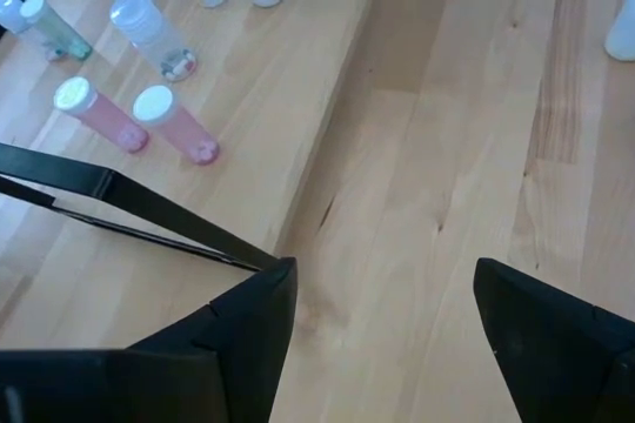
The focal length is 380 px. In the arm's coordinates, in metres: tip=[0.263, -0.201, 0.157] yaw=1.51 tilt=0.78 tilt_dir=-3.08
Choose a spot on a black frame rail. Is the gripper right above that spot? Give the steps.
Black frame rail: pixel (81, 178)
Going straight down, the gripper lands at: (397, 341)
Error right in the picture ≈ -0.101 m
Error up in the picture ≈ 0.037 m
Picture right, in the arm's axes = (cos(yaw), sin(yaw)) = (cos(1.51), sin(1.51)) = (0.061, 0.998)
Picture up, in the arm's axes = (-sin(yaw), cos(yaw)) = (-0.998, 0.061)
Move = error right × picture right + error up × picture up = -0.101 × (0.061, 0.998) + 0.037 × (-0.998, 0.061) = (-0.043, -0.099) m
Target = tip + move = (0.263, -0.201) + (-0.043, -0.099) = (0.220, -0.300) m
Length of the move = √((-0.043)² + (-0.099)²) = 0.108 m
Lined up (within 0.02 m)? 0.108 ≥ 0.02, so no
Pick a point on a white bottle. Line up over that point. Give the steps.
White bottle: pixel (139, 19)
Going straight down, the gripper lands at: (397, 341)
Error right in the picture ≈ -0.171 m
Error up in the picture ≈ 0.213 m
Picture right, in the arm's axes = (cos(yaw), sin(yaw)) = (cos(1.51), sin(1.51)) = (0.061, 0.998)
Picture up, in the arm's axes = (-sin(yaw), cos(yaw)) = (-0.998, 0.061)
Move = error right × picture right + error up × picture up = -0.171 × (0.061, 0.998) + 0.213 × (-0.998, 0.061) = (-0.223, -0.158) m
Target = tip + move = (0.263, -0.201) + (-0.223, -0.158) = (0.040, -0.359) m
Length of the move = √((-0.223)² + (-0.158)²) = 0.273 m
Lined up already (within 0.02 m)? 0.273 ≥ 0.02, so no
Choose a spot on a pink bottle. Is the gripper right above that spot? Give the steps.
Pink bottle: pixel (81, 101)
Going straight down, the gripper lands at: (397, 341)
Error right in the picture ≈ -0.197 m
Error up in the picture ≈ 0.143 m
Picture right, in the arm's axes = (cos(yaw), sin(yaw)) = (cos(1.51), sin(1.51)) = (0.061, 0.998)
Picture up, in the arm's axes = (-sin(yaw), cos(yaw)) = (-0.998, 0.061)
Move = error right × picture right + error up × picture up = -0.197 × (0.061, 0.998) + 0.143 × (-0.998, 0.061) = (-0.155, -0.188) m
Target = tip + move = (0.263, -0.201) + (-0.155, -0.188) = (0.108, -0.389) m
Length of the move = √((-0.155)² + (-0.188)²) = 0.244 m
Lined up (within 0.02 m)? 0.244 ≥ 0.02, so no
